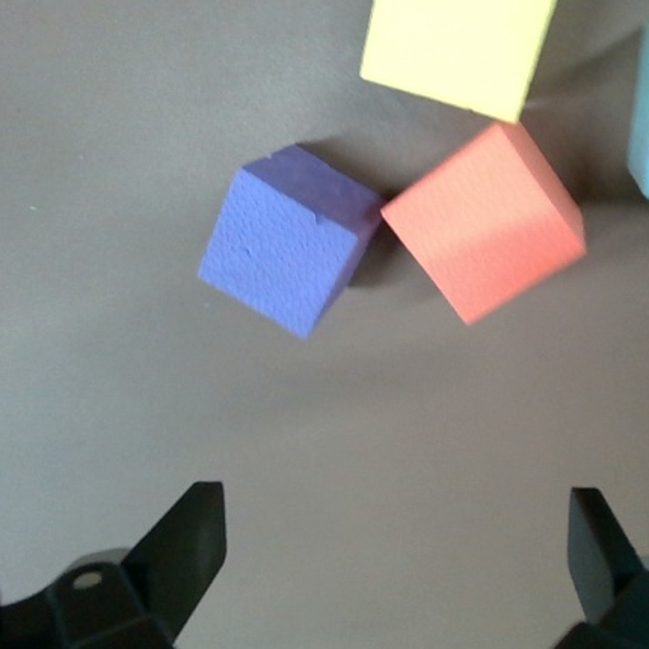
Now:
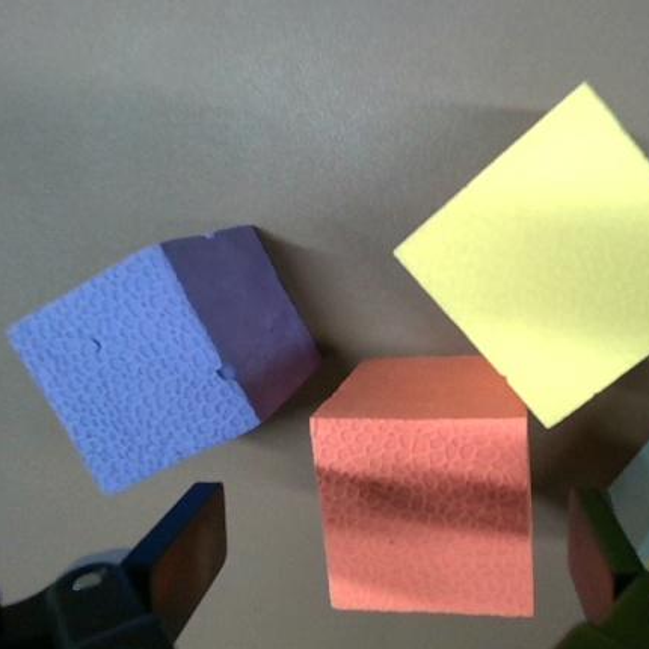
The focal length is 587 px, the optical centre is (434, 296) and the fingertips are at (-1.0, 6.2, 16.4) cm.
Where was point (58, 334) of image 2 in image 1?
[223, 258]
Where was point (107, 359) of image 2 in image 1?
[256, 255]
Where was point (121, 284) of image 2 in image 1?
[236, 204]
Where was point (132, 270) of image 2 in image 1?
[236, 192]
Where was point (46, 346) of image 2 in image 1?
[221, 270]
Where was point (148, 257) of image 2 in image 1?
[240, 178]
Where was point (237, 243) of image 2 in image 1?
[291, 155]
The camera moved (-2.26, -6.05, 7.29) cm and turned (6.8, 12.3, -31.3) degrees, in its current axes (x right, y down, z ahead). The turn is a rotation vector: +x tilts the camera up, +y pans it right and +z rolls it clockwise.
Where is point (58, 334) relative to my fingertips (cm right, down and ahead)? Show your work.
Same point in image 1: (223, 258)
Lens distortion: small
Without the rotation = (223, 258) rotated by (-6.8, -12.3, 31.3) degrees = (115, 175)
Disparity in y = 175 - 334 = -159 px
Pixels from centre = 175 - 296 = -121 px
Depth = (focal length × move down - pixels from centre × move ahead) / disparity = (587 × (-6.05) - (-121) × 7.29) / (-159) = (-3551.35 - (-882.09)) / (-159) = -2669.26 / (-159) = 16.8 cm
Right of the camera = (x - centre x) × depth / focal length = (58 - 434) × 16.8 / 587 = -10.8 cm
Down from the camera = (y - centre y) × depth / focal length = (334 - 296) × 16.8 / 587 = 1.1 cm
Offset = (right, down, depth) - fingertips = (-10.8, 1.1, 16.8) - (-1.0, 6.2, 16.4) = (-9.8, -5.1, 0.4) cm
Between the fingers? no
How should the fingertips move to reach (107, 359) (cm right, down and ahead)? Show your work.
Same point in image 1: (256, 255)
Lens distortion: small
Without the rotation = (256, 255) rotated by (-6.8, -12.3, 31.3) degrees = (150, 193)
Disparity in y = 193 - 359 = -166 px
Pixels from centre = 193 - 296 = -103 px
Depth = (focal length × move down - pixels from centre × move ahead) / disparity = (587 × (-6.05) - (-103) × 7.29) / (-166) = (-3551.35 - (-750.87)) / (-166) = -2800.48 / (-166) = 16.9 cm
Right of the camera = (x - centre x) × depth / focal length = (107 - 434) × 16.9 / 587 = -9.4 cm
Down from the camera = (y - centre y) × depth / focal length = (359 - 296) × 16.9 / 587 = 1.8 cm
Offset = (right, down, depth) - fingertips = (-9.4, 1.8, 16.9) - (-1.0, 6.2, 16.4) = (-8.4, -4.4, 0.5) cm
Between the fingers? no
